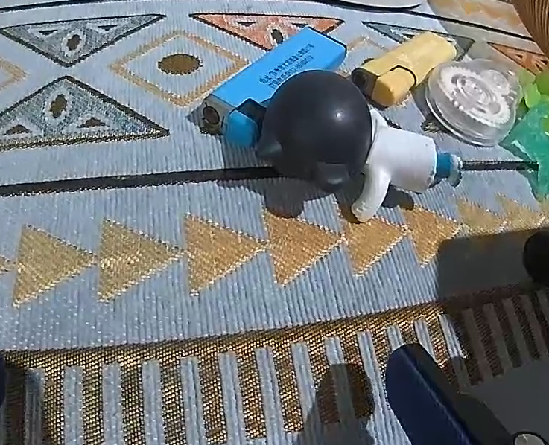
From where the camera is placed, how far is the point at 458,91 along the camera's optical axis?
0.203 m

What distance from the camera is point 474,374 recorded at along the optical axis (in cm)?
13.6

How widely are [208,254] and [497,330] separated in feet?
0.345

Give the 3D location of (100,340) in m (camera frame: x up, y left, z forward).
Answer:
(-0.033, 0.047, 0.117)

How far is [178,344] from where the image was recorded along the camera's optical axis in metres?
0.121

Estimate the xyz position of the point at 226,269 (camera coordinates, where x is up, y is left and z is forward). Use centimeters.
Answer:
(-1.4, 1.4, 13.8)

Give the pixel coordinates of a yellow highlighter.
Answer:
(402, 68)

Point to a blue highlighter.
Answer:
[272,82]

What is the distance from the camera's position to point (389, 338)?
0.449ft

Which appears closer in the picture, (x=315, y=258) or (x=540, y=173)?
(x=315, y=258)

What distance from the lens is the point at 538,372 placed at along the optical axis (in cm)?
14.1

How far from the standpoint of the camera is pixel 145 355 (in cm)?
11.7

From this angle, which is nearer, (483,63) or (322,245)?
(322,245)

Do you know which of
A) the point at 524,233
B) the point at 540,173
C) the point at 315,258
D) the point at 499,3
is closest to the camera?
the point at 315,258

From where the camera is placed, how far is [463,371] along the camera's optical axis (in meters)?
0.135

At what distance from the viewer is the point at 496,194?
0.186 metres

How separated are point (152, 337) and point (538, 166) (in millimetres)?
194

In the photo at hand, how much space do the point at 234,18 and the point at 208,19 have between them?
1.4 cm

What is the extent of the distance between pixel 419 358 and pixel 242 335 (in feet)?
0.164
